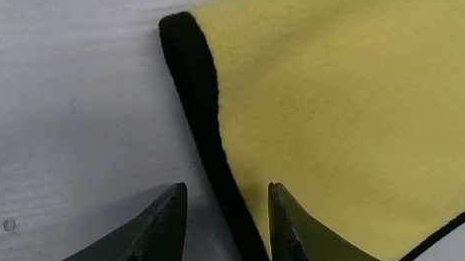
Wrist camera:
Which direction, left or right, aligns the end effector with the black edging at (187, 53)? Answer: Left.
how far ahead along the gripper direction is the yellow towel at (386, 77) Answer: Approx. 5.9 centimetres.
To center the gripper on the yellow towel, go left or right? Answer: Right.
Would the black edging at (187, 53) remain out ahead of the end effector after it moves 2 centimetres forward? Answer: Yes.
